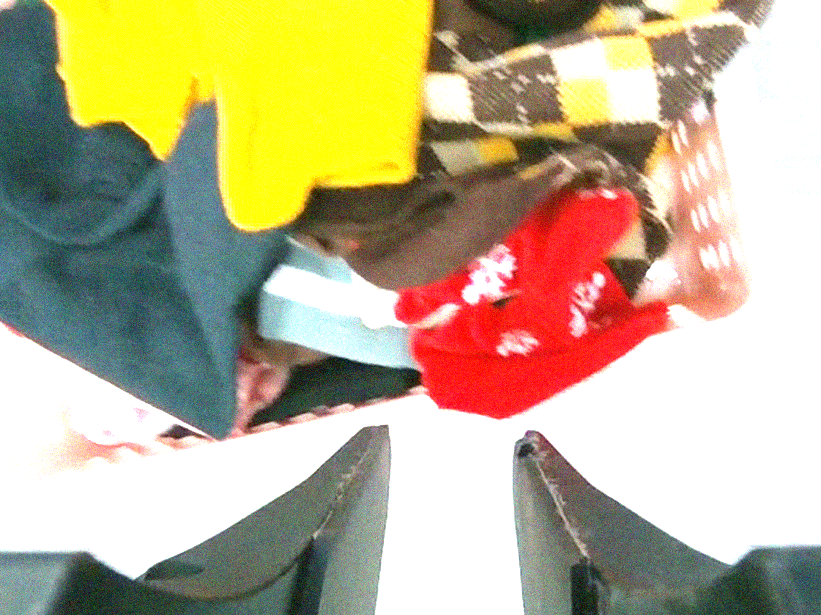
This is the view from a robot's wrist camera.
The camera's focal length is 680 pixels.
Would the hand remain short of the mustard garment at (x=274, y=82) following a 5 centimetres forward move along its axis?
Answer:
yes
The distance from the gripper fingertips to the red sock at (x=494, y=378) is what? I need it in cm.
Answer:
Around 5.4 centimetres to the red sock at (x=494, y=378).
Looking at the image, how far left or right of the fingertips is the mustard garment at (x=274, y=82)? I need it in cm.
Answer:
4.3 centimetres left, more or less.
